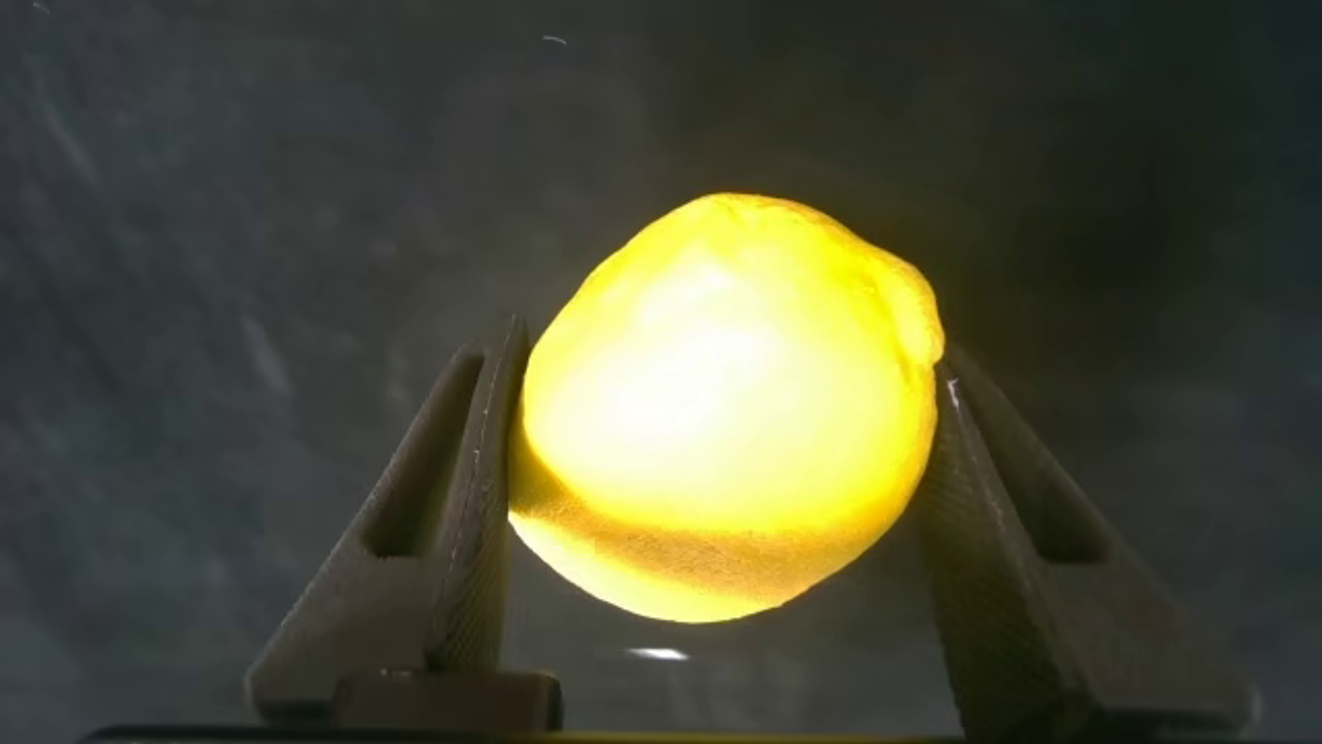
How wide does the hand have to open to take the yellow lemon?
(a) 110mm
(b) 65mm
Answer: b
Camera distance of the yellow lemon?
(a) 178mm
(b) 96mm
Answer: b
